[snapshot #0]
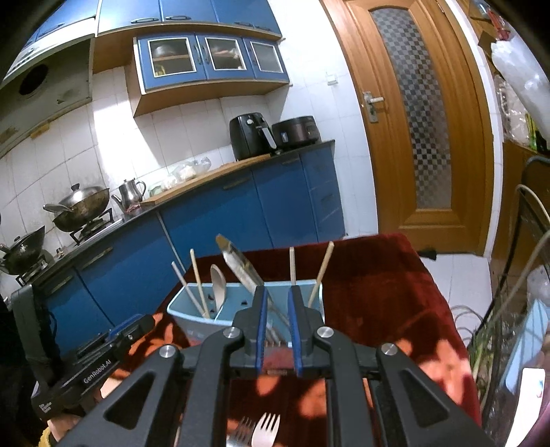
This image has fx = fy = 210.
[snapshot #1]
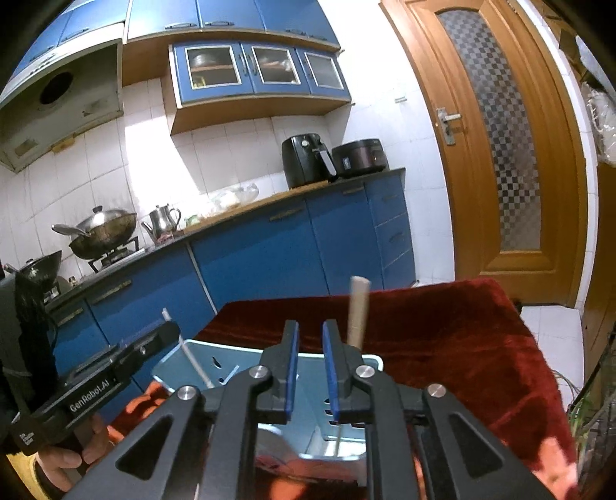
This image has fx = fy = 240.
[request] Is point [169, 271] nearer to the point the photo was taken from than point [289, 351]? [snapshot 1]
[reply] no
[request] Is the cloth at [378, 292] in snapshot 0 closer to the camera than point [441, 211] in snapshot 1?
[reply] yes
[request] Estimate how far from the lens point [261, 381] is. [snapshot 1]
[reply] around 0.071 meters
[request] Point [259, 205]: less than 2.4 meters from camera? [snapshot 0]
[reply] yes
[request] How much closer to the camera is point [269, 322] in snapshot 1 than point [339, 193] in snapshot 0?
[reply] 1.138 meters
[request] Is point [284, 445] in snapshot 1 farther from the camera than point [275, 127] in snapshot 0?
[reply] no
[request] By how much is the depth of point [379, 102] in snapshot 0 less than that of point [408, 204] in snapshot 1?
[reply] 0.499 meters
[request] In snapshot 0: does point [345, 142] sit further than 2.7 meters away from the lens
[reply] no
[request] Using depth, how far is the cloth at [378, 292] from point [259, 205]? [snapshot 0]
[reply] around 0.783 meters
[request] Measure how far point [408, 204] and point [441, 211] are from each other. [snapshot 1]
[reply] around 0.224 meters
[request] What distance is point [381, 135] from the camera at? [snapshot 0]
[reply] around 0.965 meters
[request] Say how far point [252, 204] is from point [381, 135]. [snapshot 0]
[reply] around 0.812 meters
